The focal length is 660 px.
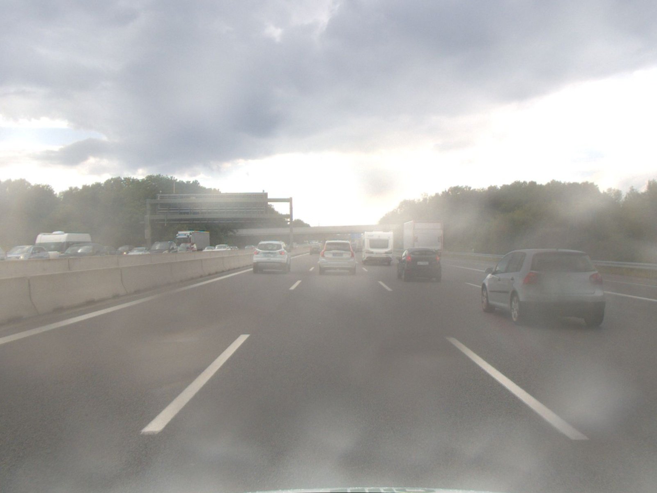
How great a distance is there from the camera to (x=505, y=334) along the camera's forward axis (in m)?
11.9

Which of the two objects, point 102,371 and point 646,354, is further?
point 646,354

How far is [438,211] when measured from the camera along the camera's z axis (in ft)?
177

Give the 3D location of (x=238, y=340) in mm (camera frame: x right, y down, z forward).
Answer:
(-1446, 1435, 10717)

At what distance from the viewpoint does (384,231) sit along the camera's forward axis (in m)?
51.3

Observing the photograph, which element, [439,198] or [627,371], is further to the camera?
[439,198]

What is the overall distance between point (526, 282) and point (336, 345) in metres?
3.98

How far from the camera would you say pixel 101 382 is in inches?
295

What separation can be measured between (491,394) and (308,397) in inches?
76.3

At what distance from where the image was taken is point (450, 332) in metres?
11.7

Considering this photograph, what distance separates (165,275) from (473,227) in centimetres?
3383

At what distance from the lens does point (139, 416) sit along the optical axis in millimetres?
5985

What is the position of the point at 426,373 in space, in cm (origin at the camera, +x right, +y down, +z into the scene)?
(118, 146, 800)

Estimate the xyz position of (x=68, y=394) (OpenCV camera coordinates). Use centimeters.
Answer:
(-263, 143, 681)

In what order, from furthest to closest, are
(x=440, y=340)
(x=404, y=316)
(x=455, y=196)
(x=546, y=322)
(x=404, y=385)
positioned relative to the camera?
(x=455, y=196) → (x=404, y=316) → (x=546, y=322) → (x=440, y=340) → (x=404, y=385)

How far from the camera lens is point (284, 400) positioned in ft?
21.8

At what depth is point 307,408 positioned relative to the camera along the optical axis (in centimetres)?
637

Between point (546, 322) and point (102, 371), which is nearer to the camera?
point (102, 371)

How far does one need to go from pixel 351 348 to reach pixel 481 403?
148 inches

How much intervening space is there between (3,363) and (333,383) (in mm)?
4329

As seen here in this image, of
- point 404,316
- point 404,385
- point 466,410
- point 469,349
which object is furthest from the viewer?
point 404,316

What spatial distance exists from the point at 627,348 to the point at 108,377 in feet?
25.3

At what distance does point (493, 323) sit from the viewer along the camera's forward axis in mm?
13253
